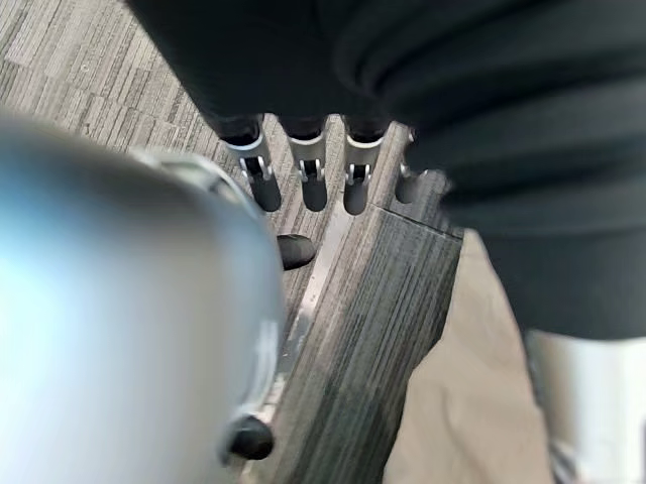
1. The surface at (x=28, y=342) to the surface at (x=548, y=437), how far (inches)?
approx 4.8 inches
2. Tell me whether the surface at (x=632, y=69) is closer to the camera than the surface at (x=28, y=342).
yes
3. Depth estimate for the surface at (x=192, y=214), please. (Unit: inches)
That's 4.5 inches.
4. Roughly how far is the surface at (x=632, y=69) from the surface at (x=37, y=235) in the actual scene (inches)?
approx 4.8 inches
